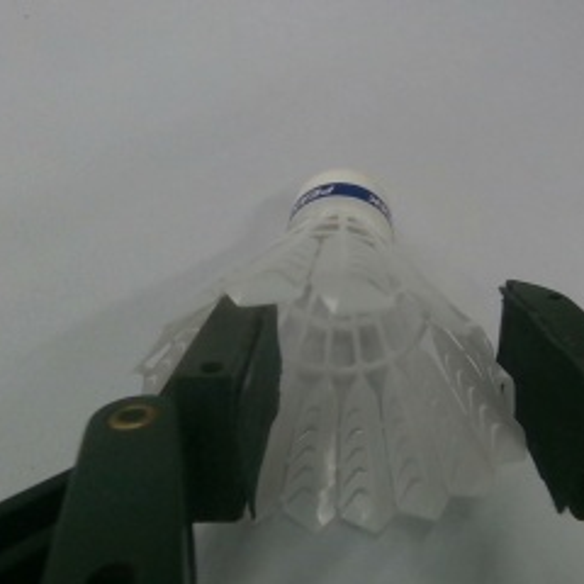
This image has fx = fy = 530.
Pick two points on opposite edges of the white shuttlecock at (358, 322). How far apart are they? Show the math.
Physical span ≈ 7.3 cm
Edges: (328, 171), (396, 513)
Span in the image = √((396 - 328)² + (513 - 171)²) = 349 px
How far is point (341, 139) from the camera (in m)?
0.17
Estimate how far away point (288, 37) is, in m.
0.19
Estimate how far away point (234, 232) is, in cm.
14.1
